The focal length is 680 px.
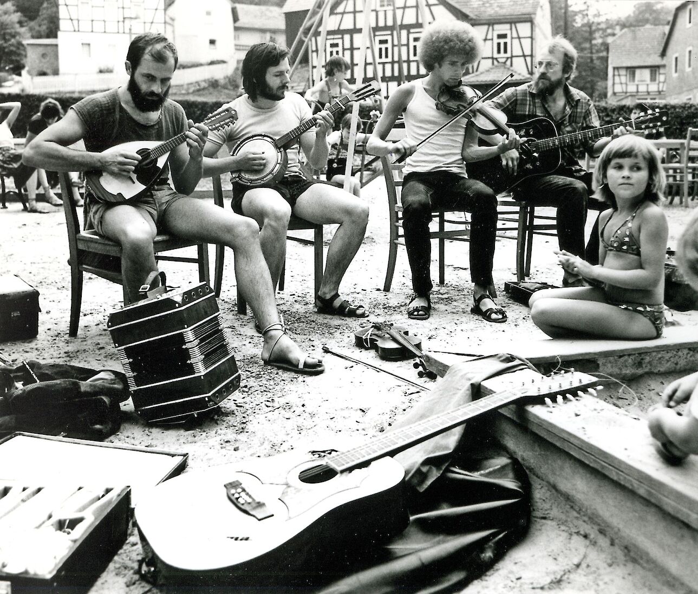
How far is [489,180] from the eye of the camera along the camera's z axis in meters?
4.70

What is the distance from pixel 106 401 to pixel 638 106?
12.8 feet

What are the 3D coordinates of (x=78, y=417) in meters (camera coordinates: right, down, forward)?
(-0.99, 0.44, 2.48)

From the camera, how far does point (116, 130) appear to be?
3434 millimetres

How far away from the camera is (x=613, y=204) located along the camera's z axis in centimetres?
304

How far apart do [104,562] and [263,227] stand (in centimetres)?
240

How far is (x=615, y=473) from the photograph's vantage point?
1.71m

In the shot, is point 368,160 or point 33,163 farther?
point 368,160

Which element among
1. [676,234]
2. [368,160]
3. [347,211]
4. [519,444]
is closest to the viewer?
[519,444]

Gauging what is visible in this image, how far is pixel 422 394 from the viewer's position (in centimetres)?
292

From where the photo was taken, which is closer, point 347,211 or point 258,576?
point 258,576

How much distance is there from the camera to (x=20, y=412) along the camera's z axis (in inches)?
96.0

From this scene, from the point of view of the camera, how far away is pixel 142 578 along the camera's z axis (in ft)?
5.48

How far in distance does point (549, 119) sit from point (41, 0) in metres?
25.8

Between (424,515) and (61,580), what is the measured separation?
893 millimetres

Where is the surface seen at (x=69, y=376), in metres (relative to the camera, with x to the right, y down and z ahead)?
(-1.17, 0.33, 2.85)

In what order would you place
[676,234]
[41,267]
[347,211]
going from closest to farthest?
[347,211]
[41,267]
[676,234]

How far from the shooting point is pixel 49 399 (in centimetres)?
245

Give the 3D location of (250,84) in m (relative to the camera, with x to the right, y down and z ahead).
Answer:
(-0.58, -1.25, 4.01)

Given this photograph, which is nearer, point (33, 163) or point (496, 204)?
point (33, 163)

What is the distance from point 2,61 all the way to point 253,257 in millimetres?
22336

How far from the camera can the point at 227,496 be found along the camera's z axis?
1.69 metres

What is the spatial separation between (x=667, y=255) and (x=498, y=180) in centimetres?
118
